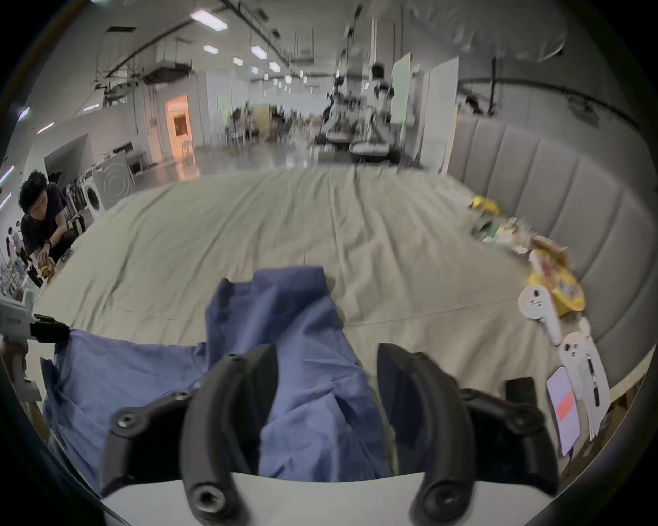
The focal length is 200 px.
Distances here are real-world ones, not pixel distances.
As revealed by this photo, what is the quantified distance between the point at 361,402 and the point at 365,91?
285.6cm

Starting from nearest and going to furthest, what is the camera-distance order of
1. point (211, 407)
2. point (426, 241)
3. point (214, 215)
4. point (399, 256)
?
point (211, 407)
point (399, 256)
point (426, 241)
point (214, 215)

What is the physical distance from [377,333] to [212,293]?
0.236m

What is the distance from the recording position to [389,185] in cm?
54.7

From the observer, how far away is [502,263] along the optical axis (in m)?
0.310

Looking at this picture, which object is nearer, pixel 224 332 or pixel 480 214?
pixel 224 332

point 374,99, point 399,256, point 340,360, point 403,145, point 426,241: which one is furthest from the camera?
point 403,145

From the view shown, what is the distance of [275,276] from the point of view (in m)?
0.243

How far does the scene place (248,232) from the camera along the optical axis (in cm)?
36.5

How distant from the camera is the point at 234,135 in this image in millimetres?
4182

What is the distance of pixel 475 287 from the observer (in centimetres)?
26.9

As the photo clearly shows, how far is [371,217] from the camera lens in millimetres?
406

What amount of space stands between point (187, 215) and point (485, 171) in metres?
1.004

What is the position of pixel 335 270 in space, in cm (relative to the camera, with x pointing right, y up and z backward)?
(1.0, -1.2, -29.5)

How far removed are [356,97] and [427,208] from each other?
7.895ft

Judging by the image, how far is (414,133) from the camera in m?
2.711

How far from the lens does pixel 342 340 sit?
0.210 meters

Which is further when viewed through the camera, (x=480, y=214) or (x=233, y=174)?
(x=233, y=174)

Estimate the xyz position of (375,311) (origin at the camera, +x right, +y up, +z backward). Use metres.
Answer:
(0.060, -0.063, -0.244)

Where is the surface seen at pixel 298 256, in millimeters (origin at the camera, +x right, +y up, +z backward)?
(-49, 11, -317)

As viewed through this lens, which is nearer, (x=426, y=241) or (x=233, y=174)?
(x=426, y=241)

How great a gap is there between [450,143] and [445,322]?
0.921 metres

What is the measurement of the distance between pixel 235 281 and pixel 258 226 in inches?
5.76
